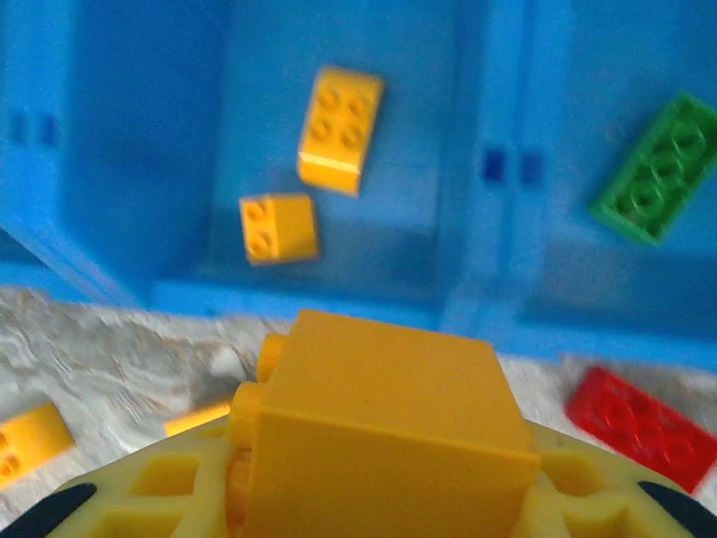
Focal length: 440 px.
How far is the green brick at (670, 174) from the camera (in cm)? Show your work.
Real span ≈ 3.3 cm
Endpoints: (634, 148), (695, 192)
Span in pixels = √((695 - 634)² + (192 - 148)²) = 75 px
Depth = focal length × real span / span in pixels = 440 × 3.3 / 75 = 19.4 cm
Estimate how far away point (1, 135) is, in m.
0.141
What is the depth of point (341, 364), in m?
0.066
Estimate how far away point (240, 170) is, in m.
0.245
